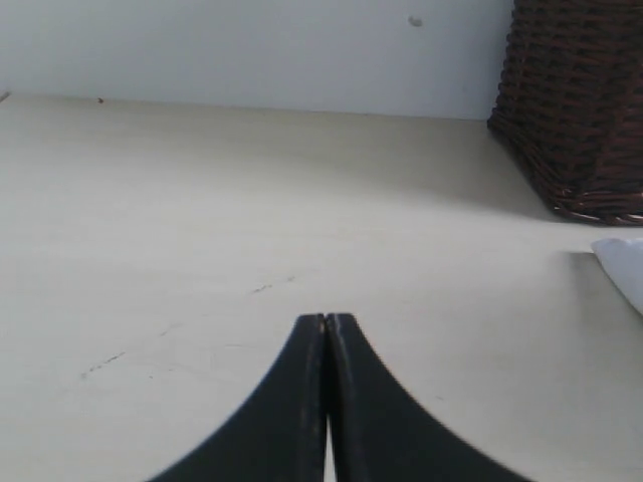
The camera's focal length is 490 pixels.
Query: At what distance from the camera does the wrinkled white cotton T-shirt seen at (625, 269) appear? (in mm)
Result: Around 417 mm.
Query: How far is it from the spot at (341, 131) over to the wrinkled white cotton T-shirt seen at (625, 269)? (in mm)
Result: Around 358 mm.
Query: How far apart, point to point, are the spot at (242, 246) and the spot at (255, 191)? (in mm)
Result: Around 94 mm.
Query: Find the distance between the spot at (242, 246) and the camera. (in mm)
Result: Around 430 mm.
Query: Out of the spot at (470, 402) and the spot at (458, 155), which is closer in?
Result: The spot at (470, 402).
